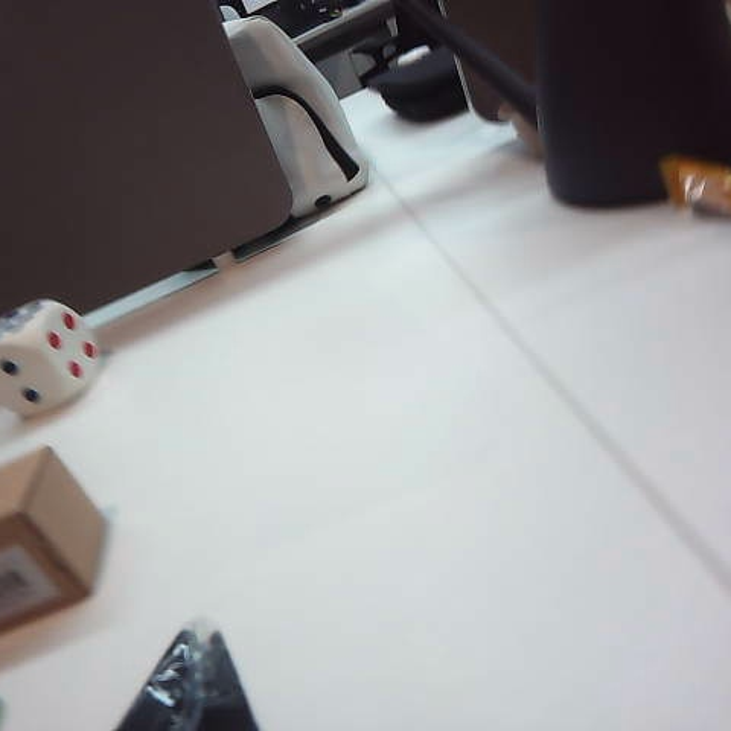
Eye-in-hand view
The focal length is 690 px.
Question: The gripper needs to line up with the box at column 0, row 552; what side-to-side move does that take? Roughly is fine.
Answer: Maybe 137 mm left.

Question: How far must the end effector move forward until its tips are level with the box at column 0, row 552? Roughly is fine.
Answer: Something like 201 mm.

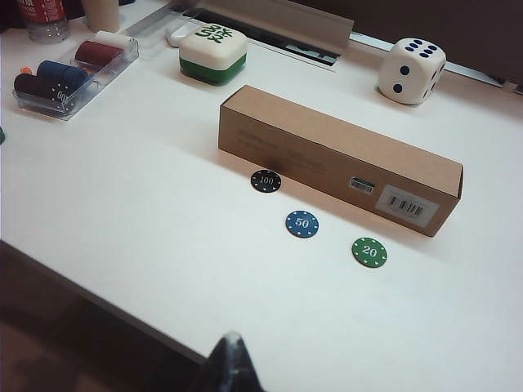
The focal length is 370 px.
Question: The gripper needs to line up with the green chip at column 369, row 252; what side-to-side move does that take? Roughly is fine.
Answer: Maybe 118 mm right.

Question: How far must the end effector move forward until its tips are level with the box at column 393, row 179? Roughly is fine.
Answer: Something like 302 mm.

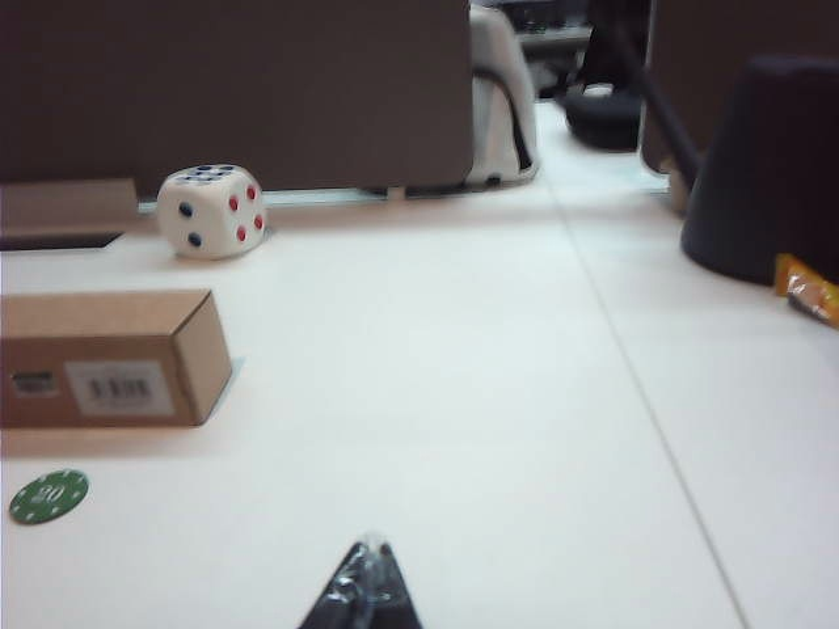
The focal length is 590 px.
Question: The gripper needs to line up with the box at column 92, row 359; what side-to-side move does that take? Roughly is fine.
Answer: Maybe 195 mm left.

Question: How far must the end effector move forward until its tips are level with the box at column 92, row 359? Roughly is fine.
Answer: Something like 223 mm.

